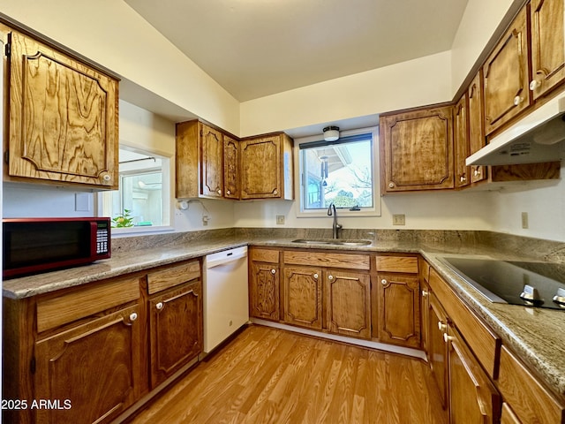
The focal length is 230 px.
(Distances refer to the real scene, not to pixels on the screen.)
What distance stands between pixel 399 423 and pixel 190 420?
117cm

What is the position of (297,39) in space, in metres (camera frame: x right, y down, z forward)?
(0.11, -1.35, 1.83)

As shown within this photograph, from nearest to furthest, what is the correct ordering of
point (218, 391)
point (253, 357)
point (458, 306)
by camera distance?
point (458, 306)
point (218, 391)
point (253, 357)

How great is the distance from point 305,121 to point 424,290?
6.05 ft

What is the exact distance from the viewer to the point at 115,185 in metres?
1.47

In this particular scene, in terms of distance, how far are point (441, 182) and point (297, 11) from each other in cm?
170

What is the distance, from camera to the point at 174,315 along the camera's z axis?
157cm

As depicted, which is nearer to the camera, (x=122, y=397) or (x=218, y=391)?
(x=122, y=397)

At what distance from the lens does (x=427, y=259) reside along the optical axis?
1.49 m

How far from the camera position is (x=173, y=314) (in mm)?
1563

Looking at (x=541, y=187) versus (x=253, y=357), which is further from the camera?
(x=253, y=357)

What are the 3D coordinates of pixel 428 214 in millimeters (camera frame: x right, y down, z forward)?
(1404, 21, 2240)

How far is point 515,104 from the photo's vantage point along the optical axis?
43.0 inches

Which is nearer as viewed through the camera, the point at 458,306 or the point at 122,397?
the point at 458,306

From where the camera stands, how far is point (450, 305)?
3.53 feet

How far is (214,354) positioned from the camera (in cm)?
192

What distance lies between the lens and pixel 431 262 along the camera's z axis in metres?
1.38

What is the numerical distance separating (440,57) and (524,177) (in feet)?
4.20

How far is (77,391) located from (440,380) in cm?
186

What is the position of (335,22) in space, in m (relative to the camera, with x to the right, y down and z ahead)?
(0.38, -1.36, 1.67)

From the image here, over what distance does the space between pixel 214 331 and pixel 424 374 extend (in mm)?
1589

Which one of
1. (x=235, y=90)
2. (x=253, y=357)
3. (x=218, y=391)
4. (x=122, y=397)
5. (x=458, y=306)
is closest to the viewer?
(x=458, y=306)

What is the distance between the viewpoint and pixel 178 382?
1611mm
